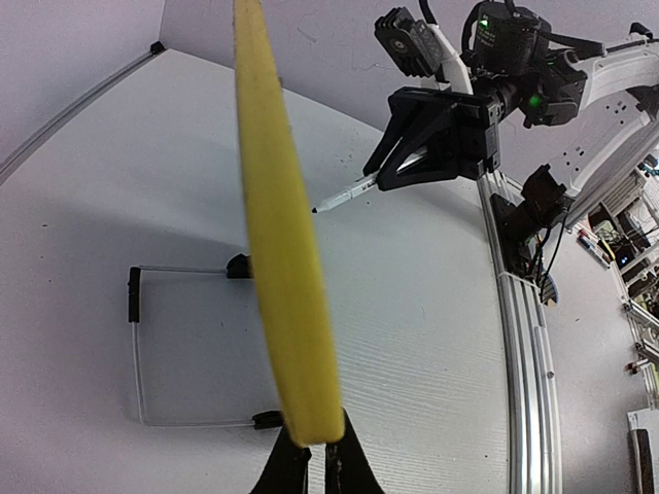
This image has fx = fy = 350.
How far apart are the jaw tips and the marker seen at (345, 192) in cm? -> About 17.5 cm.
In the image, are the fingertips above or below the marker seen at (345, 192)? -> Below.
